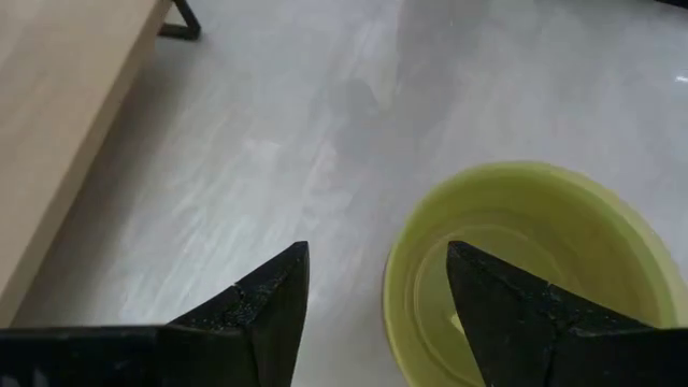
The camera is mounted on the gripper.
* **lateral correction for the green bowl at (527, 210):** right
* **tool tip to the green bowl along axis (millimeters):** 55
